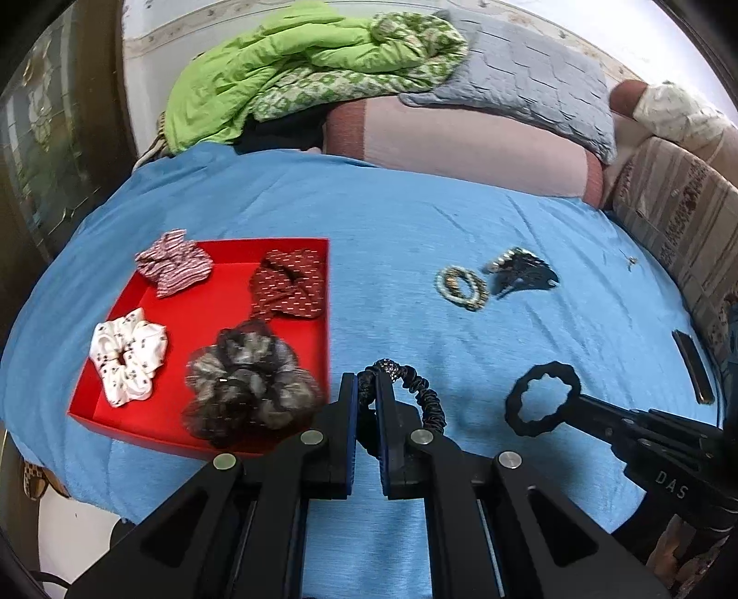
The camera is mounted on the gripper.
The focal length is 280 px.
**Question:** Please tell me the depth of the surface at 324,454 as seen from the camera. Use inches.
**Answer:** 3.0 inches

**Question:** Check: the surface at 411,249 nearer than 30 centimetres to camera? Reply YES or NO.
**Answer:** NO

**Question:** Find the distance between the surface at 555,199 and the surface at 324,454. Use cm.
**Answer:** 79.6 centimetres

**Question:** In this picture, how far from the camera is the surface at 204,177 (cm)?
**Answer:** 49.0 centimetres

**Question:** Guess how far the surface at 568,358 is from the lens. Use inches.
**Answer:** 10.1 inches

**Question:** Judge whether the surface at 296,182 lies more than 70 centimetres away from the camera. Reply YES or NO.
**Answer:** NO

